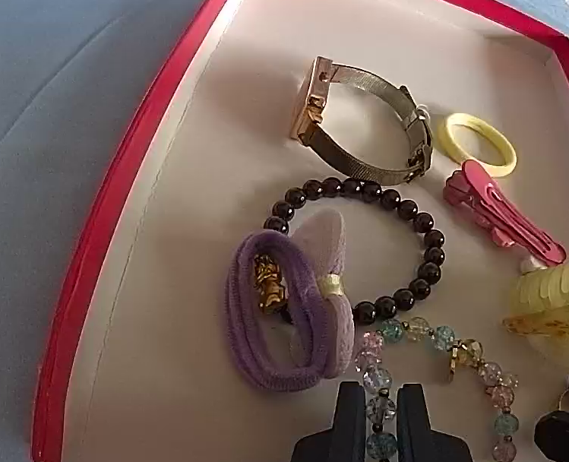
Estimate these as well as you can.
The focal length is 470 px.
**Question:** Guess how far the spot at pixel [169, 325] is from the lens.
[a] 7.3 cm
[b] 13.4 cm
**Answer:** [b] 13.4 cm

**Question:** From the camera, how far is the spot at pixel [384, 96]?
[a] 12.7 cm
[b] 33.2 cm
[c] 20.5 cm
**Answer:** [c] 20.5 cm

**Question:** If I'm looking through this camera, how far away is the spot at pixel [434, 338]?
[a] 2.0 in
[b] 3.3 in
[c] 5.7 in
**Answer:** [c] 5.7 in

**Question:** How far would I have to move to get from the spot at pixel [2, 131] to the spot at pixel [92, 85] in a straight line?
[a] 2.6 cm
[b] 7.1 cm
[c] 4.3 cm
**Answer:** [c] 4.3 cm

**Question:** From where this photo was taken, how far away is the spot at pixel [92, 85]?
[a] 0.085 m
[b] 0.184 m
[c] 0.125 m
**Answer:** [b] 0.184 m

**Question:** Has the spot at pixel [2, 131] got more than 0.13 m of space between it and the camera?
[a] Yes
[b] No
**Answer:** [a] Yes

